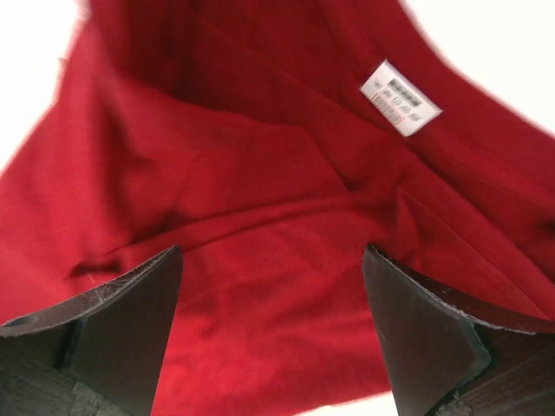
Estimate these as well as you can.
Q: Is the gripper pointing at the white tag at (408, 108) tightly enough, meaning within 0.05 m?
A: No
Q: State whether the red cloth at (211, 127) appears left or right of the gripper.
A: Left
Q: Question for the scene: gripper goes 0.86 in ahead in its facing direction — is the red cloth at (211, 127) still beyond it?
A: Yes
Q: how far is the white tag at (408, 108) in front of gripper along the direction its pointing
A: About 0.025 m
